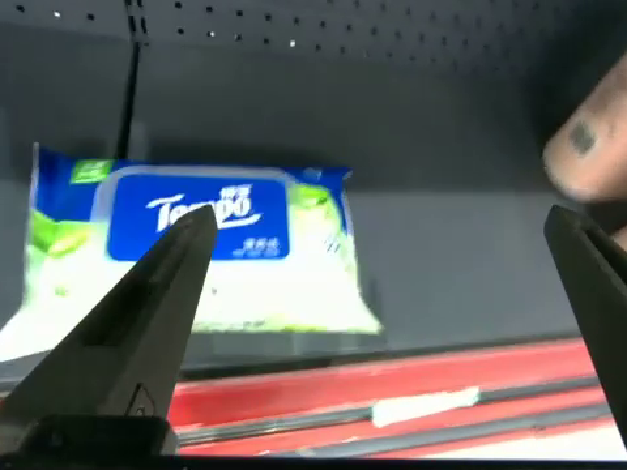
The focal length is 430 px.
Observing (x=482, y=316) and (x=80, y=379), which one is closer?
(x=80, y=379)

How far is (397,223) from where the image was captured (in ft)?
1.123

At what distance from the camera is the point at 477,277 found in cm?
33.0

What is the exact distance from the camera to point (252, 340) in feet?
0.892

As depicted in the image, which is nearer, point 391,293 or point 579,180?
point 391,293

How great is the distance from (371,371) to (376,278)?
0.068 meters

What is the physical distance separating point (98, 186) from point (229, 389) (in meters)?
0.142

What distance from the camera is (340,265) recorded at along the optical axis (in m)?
0.258

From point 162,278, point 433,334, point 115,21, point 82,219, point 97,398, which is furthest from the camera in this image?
point 115,21

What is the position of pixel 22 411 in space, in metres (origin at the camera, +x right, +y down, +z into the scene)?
(-0.043, 0.027, 0.067)

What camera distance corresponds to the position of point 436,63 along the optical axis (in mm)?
428

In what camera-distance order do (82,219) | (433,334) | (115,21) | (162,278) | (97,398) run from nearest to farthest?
(97,398), (162,278), (82,219), (433,334), (115,21)

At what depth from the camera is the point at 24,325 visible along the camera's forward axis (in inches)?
8.63

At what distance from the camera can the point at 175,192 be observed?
0.251m

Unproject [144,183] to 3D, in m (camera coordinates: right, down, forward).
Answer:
(-0.096, -0.030, 0.251)

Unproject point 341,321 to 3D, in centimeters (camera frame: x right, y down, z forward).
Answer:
(1.7, 5.2, 25.4)

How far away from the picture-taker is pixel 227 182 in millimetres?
262

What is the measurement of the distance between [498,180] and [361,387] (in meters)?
0.234

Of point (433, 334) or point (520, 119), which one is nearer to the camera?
point (433, 334)

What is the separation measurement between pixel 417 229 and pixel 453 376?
0.117 meters

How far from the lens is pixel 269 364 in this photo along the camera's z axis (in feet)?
0.880

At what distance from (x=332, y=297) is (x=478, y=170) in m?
0.223

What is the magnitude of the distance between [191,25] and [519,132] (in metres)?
0.329
